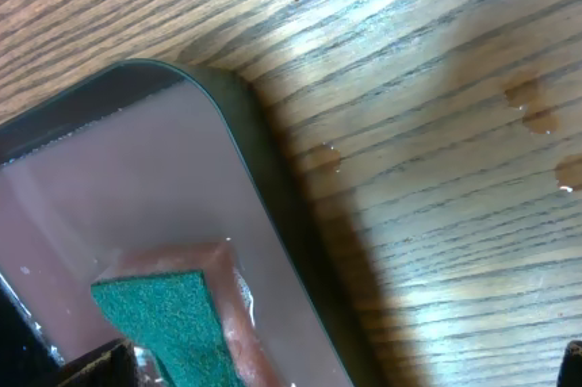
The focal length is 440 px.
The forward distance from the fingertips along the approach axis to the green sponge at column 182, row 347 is 67 mm.
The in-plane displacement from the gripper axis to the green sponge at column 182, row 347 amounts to 68 mm to the left and 58 mm down.
